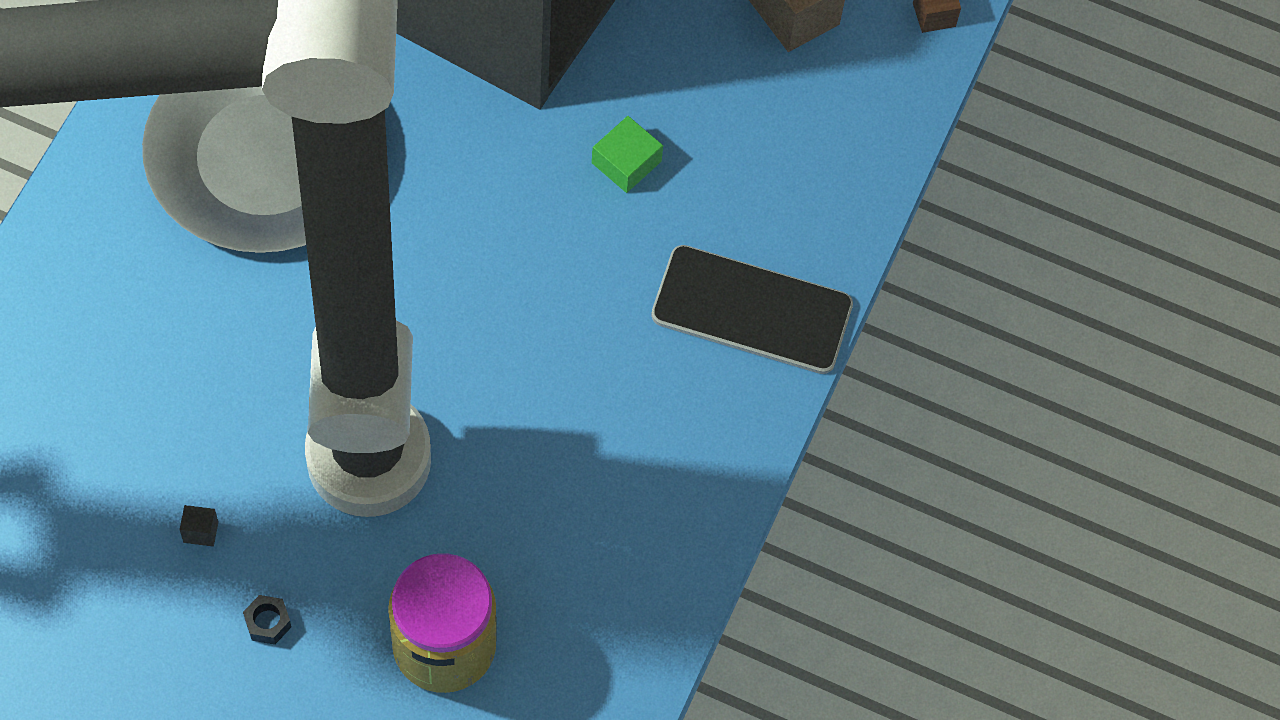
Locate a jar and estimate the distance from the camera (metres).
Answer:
(443, 623), 2.002 metres

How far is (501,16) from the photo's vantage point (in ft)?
7.25

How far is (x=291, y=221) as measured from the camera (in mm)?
2243

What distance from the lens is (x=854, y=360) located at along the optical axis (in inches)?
122.02

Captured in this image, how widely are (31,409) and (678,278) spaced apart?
0.53 metres

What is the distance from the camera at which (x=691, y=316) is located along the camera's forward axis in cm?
222.6

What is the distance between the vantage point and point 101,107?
2.29m

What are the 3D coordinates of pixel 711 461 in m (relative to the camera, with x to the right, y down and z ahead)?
(0.057, 0.081, 2.182)

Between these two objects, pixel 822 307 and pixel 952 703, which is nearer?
pixel 822 307

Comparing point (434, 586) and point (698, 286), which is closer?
point (434, 586)

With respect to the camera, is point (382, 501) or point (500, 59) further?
point (500, 59)

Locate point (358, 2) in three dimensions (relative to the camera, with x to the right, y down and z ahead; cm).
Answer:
(-16.0, -20.3, 154.5)

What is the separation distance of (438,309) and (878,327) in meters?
0.99

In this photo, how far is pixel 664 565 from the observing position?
2143mm

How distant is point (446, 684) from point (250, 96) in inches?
21.78

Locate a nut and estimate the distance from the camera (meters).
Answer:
[261, 607], 2.102 meters

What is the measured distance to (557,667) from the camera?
82.84 inches

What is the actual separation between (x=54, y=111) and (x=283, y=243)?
41.60 inches

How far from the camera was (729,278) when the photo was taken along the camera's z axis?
2242 mm
